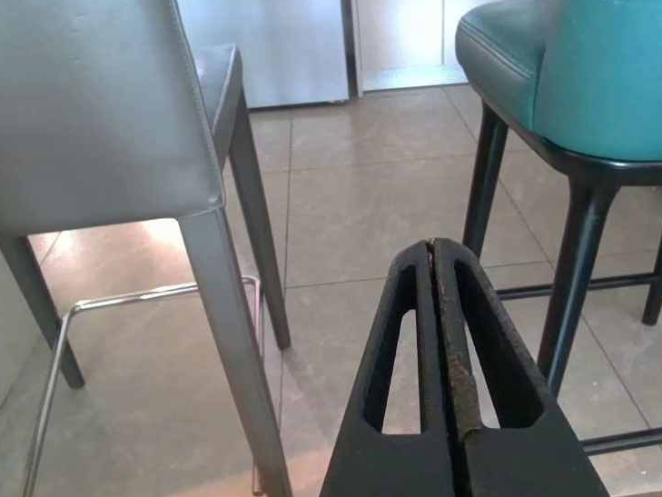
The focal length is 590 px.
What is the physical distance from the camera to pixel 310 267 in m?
1.37

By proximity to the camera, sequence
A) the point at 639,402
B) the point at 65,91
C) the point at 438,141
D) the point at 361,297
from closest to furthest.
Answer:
the point at 65,91 → the point at 639,402 → the point at 361,297 → the point at 438,141

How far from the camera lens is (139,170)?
504 mm

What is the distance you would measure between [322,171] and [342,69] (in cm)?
57.8

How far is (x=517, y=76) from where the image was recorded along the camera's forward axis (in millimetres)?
580

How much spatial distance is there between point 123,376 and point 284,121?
49.71 inches

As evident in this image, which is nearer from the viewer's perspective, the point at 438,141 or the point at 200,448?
the point at 200,448

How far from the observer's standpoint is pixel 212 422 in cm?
100.8

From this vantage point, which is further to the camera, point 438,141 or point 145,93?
point 438,141

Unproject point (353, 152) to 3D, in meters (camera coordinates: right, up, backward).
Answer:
(0.079, 0.303, -1.884)

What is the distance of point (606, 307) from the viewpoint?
114.7cm

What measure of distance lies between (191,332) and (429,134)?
1.10 meters

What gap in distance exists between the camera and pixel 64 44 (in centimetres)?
44.9

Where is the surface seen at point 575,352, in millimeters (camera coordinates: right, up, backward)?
(458, -195, -1053)

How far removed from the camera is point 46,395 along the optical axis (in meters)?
0.90

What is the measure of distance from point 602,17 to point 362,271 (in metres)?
0.94

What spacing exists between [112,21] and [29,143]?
0.12 m

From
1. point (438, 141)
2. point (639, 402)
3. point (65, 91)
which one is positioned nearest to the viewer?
point (65, 91)

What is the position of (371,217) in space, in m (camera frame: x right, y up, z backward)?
(0.111, 0.079, -1.536)

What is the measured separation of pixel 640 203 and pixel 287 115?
4.141ft

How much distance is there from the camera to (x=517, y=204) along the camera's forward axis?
1.52 meters

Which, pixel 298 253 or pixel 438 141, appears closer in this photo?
pixel 298 253

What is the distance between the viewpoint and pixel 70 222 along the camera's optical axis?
52.2 centimetres
